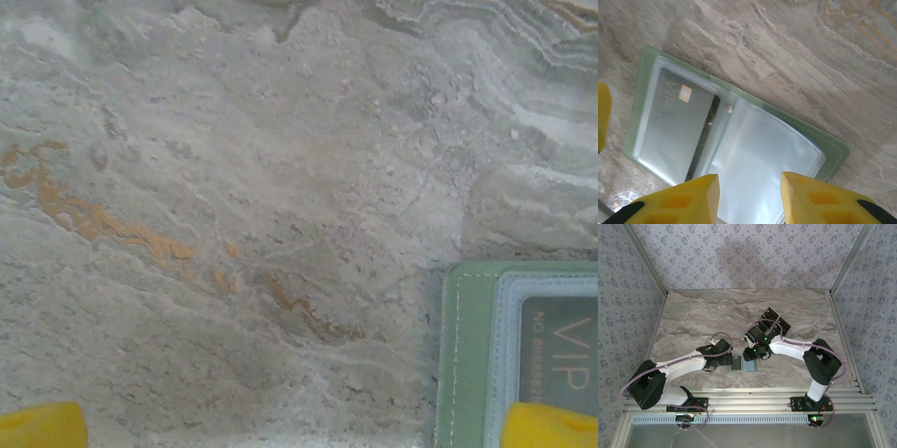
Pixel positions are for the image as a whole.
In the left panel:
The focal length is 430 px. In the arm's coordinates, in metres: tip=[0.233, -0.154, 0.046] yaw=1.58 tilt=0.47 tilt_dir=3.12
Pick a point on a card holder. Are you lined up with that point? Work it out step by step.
Card holder: pixel (469, 385)
Going straight down, the gripper lands at: (291, 386)
Gap right in the picture ≈ 0.049 m
Gap up in the picture ≈ 0.003 m
Picture right, in the arm's axes = (cos(yaw), sin(yaw)) = (cos(1.58), sin(1.58)) = (-0.009, 1.000)
Picture up, in the arm's axes = (-sin(yaw), cos(yaw)) = (-1.000, -0.009)
Move = gap right · picture right + gap up · picture up = 0.049 · (-0.009, 1.000) + 0.003 · (-1.000, -0.009) = (-0.003, 0.049) m
Goal = tip + move = (0.233, -0.154) + (-0.003, 0.049) = (0.230, -0.105) m
Length of the move = √((-0.003)² + 0.049²) = 0.049 m
Lined up (within 0.02 m)? 0.049 ≥ 0.02, so no
